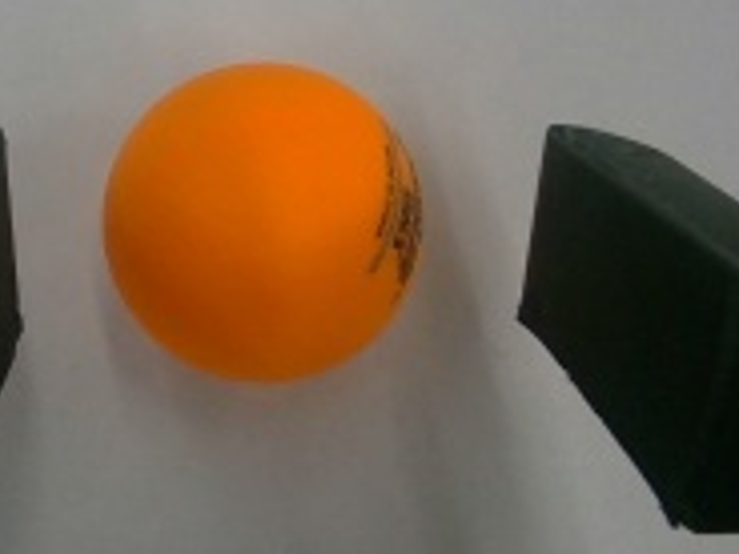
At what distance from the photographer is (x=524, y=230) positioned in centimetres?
13.8

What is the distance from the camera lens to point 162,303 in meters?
0.103

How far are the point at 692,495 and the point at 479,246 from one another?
59mm

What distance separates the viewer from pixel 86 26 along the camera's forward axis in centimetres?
13.1

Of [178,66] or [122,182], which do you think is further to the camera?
[178,66]

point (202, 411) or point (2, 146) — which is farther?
point (202, 411)

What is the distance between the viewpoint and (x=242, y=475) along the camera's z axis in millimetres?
128

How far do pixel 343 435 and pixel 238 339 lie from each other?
3.3 centimetres

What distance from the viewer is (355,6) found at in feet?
0.452

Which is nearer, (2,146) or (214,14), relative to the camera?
(2,146)

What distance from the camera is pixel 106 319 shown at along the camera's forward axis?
0.127 metres

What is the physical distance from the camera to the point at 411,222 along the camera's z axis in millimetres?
106

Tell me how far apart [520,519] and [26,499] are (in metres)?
0.071

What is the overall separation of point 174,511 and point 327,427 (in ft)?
0.083

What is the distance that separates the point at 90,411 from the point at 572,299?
70 millimetres

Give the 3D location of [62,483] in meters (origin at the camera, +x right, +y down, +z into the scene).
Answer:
(-0.045, 0.030, 0.124)

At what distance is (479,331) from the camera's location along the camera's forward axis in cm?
13.5

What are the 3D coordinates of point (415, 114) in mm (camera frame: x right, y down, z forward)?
(7, -25, 137)

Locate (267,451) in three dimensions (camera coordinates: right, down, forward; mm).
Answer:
(-15, 25, 129)

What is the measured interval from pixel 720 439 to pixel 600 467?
0.183ft

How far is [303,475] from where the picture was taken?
12.9cm
